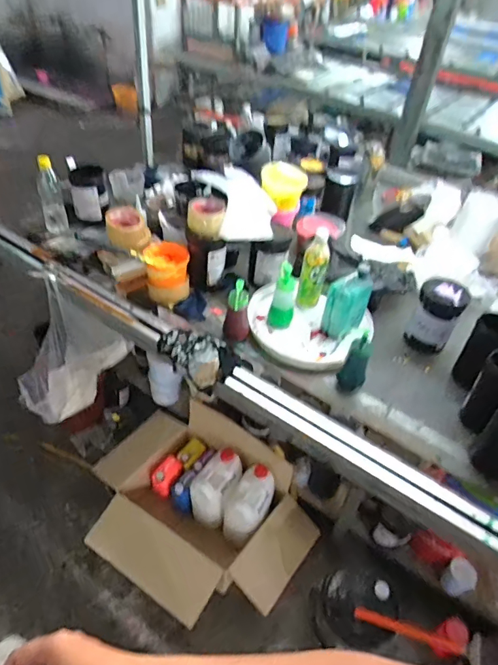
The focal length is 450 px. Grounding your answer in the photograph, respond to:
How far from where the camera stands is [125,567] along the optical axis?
4.387ft

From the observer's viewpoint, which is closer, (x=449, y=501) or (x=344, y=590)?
(x=449, y=501)

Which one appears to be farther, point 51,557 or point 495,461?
point 51,557

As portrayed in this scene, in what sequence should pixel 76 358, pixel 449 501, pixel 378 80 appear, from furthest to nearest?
pixel 378 80
pixel 76 358
pixel 449 501

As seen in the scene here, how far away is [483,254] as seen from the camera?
140.1cm

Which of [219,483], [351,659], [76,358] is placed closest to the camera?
[351,659]

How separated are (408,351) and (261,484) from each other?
63.5 cm

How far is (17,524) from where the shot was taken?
1.52m

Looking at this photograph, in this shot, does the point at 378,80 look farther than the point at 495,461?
Yes

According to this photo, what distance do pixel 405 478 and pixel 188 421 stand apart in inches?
37.46

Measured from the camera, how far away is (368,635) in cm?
112.8

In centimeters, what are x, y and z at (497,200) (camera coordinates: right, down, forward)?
(68.4, -36.3, 124.4)

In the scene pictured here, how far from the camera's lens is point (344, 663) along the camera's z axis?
0.41m

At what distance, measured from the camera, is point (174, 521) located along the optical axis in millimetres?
1534

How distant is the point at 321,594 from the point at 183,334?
77.0 centimetres

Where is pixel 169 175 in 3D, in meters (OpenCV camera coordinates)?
(-0.276, -0.546, 1.565)

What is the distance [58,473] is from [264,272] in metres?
1.07

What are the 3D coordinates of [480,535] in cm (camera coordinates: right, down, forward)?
(37.9, 33.1, 73.9)

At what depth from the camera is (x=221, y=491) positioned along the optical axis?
1.42 metres

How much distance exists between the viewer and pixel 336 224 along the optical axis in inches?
51.86

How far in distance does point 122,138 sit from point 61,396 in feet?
5.36

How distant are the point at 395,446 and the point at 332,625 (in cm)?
55.9

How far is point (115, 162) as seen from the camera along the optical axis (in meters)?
2.10
